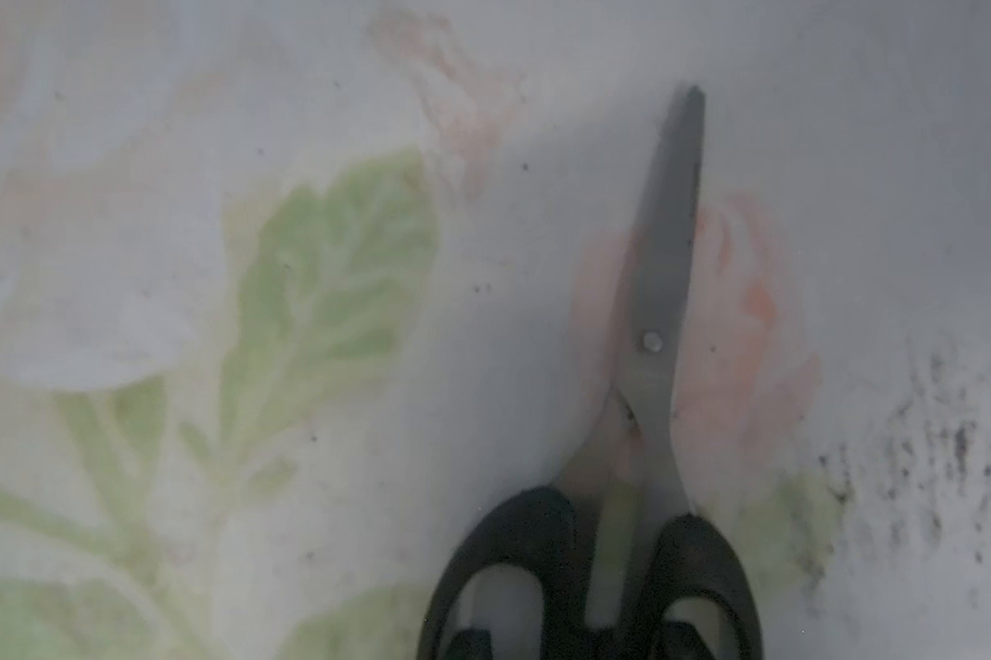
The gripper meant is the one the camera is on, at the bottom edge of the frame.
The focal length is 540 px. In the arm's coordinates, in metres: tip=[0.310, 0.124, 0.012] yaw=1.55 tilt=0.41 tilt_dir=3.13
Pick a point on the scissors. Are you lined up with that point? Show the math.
Scissors: at (535, 536)
Going straight down, the gripper lands at: (559, 640)
Error right in the image ≈ -0.003 m
Error up in the image ≈ 0.021 m
Image right, in the arm's axes = (cos(yaw), sin(yaw)) = (cos(1.55), sin(1.55)) = (0.021, 1.000)
Image up, in the arm's axes = (-sin(yaw), cos(yaw)) = (-1.000, 0.021)
Move = error right × image right + error up × image up = -0.003 × (0.021, 1.000) + 0.021 × (-1.000, 0.021) = (-0.021, -0.003) m
New position = tip + move = (0.310, 0.124) + (-0.021, -0.003) = (0.289, 0.121) m
Length of the move = √((-0.021)² + (-0.003)²) = 0.021 m
Lined up (within 0.02 m)? 0.021 ≥ 0.02, so no
